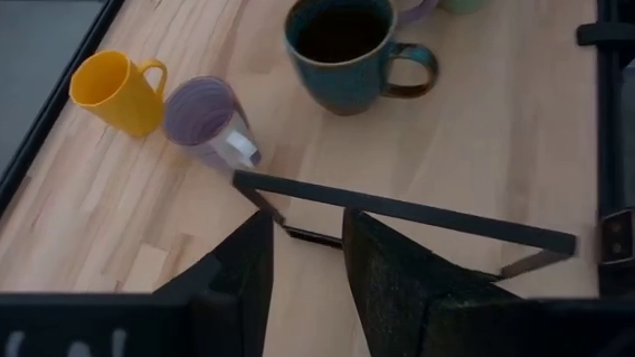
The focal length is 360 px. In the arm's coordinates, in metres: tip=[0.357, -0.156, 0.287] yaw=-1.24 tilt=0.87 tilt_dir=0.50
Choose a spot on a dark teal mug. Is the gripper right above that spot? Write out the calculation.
Dark teal mug: pixel (340, 22)
Where the gripper would land: (348, 324)
Error right in the picture ≈ 0.019 m, ignoring height (the point only appears left of the landing spot because of the viewpoint)
Error up in the picture ≈ 0.260 m
Picture right, in the arm's axes = (cos(yaw), sin(yaw)) = (cos(-1.24), sin(-1.24)) = (0.325, -0.946)
Picture up, in the arm's axes = (-sin(yaw), cos(yaw)) = (0.946, 0.325)
Move = error right * picture right + error up * picture up = 0.019 * (0.325, -0.946) + 0.260 * (0.946, 0.325) = (0.252, 0.067) m
Target = tip + move = (0.357, -0.156) + (0.252, 0.067) = (0.609, -0.089) m
Distance to move = sqrt(0.252^2 + 0.067^2) = 0.261 m
Lined up (within 0.02 m)? 0.261 >= 0.02, so no
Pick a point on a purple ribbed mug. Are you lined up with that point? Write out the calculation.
Purple ribbed mug: pixel (201, 99)
Where the gripper would land: (348, 324)
Error right in the picture ≈ -0.143 m
Error up in the picture ≈ 0.232 m
Picture right, in the arm's axes = (cos(yaw), sin(yaw)) = (cos(-1.24), sin(-1.24)) = (0.325, -0.946)
Picture up, in the arm's axes = (-sin(yaw), cos(yaw)) = (0.946, 0.325)
Move = error right * picture right + error up * picture up = -0.143 * (0.325, -0.946) + 0.232 * (0.946, 0.325) = (0.173, 0.211) m
Target = tip + move = (0.357, -0.156) + (0.173, 0.211) = (0.530, 0.055) m
Distance to move = sqrt(0.173^2 + 0.211^2) = 0.273 m
Lined up (within 0.02 m)? 0.273 >= 0.02, so no
